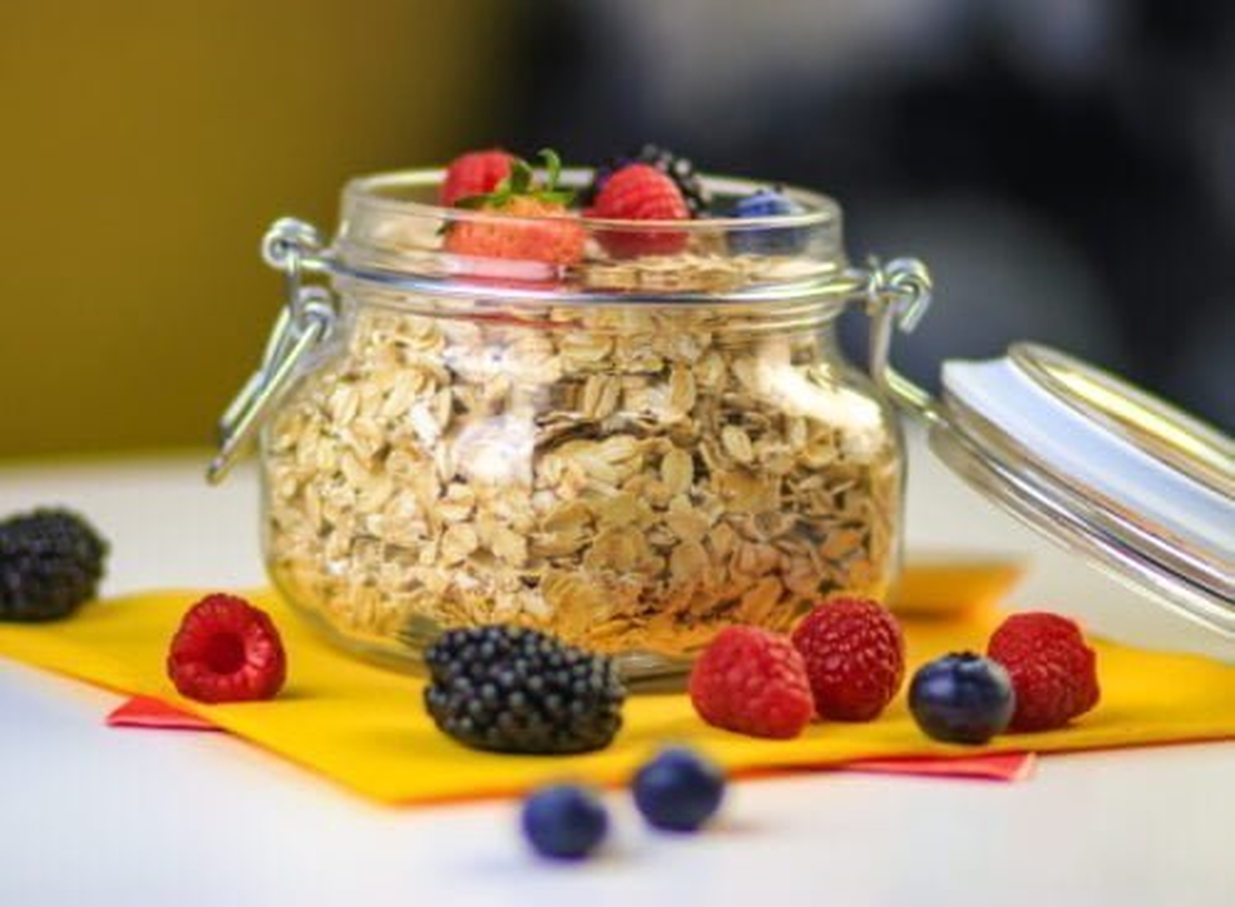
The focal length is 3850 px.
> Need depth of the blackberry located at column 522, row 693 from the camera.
roughly 0.577 m
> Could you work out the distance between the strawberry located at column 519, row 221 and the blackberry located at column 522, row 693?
roughly 0.087 m
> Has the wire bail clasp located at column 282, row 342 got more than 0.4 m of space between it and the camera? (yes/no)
yes
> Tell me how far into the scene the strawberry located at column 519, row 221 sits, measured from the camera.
roughly 0.623 m
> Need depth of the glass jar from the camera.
roughly 0.618 m
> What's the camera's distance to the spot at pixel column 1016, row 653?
roughly 0.611 m
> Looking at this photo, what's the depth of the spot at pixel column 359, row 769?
roughly 0.570 m
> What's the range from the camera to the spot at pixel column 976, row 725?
roughly 0.592 m
